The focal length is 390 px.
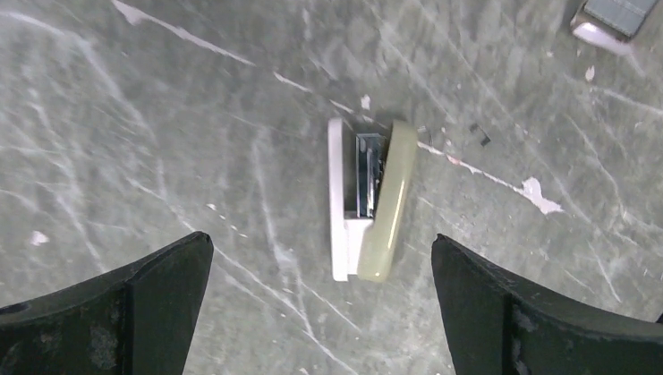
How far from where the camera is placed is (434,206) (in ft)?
0.866

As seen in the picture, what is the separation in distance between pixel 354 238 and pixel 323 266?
4.5 centimetres

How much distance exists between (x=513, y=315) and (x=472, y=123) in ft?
0.634

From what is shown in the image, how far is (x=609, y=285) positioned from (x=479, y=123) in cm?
15.0

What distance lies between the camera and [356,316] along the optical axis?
28.3 cm

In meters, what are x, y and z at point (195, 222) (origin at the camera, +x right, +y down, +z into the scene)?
(-0.097, 0.025, 0.277)

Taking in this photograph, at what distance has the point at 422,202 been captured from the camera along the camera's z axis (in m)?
0.264

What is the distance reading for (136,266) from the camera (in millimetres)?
105

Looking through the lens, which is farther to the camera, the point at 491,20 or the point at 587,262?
the point at 587,262

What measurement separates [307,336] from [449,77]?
210mm

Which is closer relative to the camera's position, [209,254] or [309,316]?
[209,254]

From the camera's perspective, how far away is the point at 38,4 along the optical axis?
25.5 centimetres

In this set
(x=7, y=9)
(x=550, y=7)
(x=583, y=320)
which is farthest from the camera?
(x=7, y=9)

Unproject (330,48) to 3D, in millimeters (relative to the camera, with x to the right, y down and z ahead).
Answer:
(0, -89, 249)

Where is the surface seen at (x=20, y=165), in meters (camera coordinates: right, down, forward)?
(-0.223, -0.016, 0.277)

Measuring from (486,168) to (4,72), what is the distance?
33.4 cm

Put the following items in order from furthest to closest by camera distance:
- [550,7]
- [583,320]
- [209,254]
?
[550,7], [209,254], [583,320]

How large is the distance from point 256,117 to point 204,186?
61mm

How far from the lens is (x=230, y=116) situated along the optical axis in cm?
26.1

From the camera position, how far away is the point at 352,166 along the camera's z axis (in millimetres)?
257

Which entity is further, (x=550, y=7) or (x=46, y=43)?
(x=46, y=43)

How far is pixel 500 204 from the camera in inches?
10.27

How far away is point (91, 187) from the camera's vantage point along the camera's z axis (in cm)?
27.7
